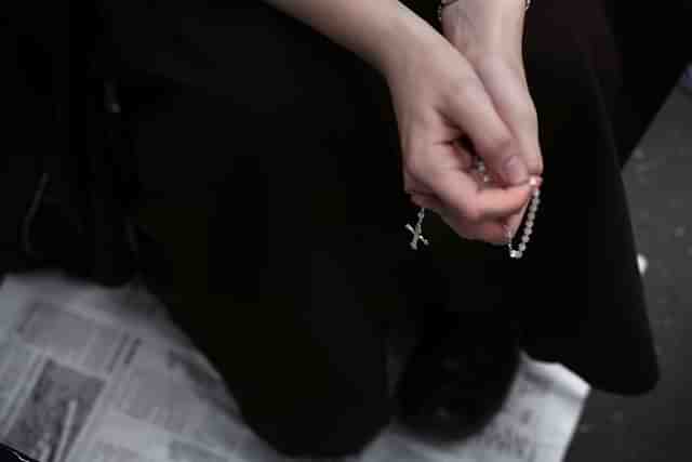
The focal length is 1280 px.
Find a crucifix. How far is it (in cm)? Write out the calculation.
Position in the image: (417, 231)
Edge pixels: (415, 249), (422, 207)
Size in pixels = √((422 - 415)² + (249 - 207)²) = 43 px
Actual size ≈ 3.1 cm
Distance from the camera = focal length · actual size / size in pixels = 1280 · 3.1 / 43 = 92.3 cm
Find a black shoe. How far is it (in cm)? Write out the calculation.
Position in the image: (457, 375)
Edge pixels: (416, 433), (501, 316)
Size in pixels = √((501 - 416)² + (433 - 316)²) = 145 px
Actual size ≈ 13.8 cm
Distance from the camera = focal length · actual size / size in pixels = 1280 · 13.8 / 145 = 121.8 cm
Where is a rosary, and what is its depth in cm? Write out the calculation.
Position in the image: (509, 237)
Edge pixels: (406, 225), (535, 215)
Size in pixels = √((535 - 406)² + (225 - 215)²) = 129 px
Actual size ≈ 9.1 cm
Distance from the camera = focal length · actual size / size in pixels = 1280 · 9.1 / 129 = 90.3 cm
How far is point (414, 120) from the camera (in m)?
0.873
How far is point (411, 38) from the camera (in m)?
0.897
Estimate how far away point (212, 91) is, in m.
0.926
